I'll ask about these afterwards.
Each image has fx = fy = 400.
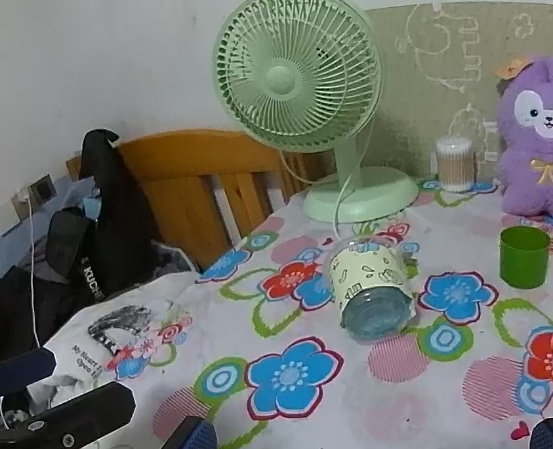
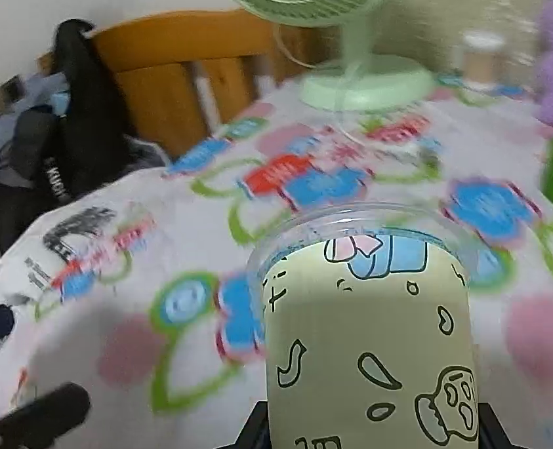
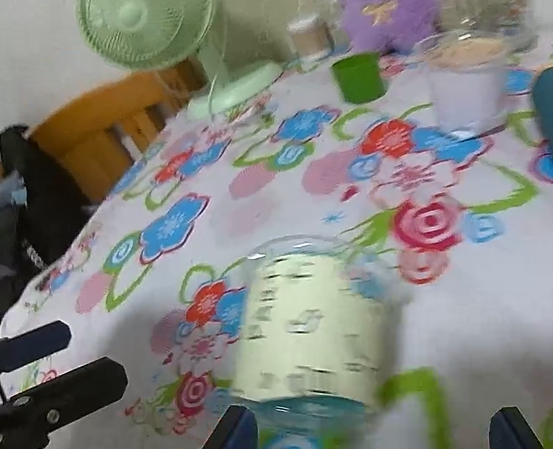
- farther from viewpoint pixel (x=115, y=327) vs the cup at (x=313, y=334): Pixel (x=115, y=327).
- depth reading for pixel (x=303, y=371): 143 millimetres.
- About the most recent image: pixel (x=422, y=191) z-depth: 274 millimetres.
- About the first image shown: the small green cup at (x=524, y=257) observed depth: 319 millimetres.
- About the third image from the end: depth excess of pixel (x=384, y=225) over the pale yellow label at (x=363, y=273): 198 millimetres.
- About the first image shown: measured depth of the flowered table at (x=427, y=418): 247 millimetres.
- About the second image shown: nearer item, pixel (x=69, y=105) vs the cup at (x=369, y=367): The cup at (x=369, y=367).
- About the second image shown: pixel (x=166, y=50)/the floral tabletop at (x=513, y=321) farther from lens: Pixel (x=166, y=50).
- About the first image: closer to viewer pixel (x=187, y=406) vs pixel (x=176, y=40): Pixel (x=187, y=406).
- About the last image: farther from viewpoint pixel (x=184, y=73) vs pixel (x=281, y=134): Pixel (x=184, y=73).
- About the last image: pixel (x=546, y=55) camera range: 383 millimetres.
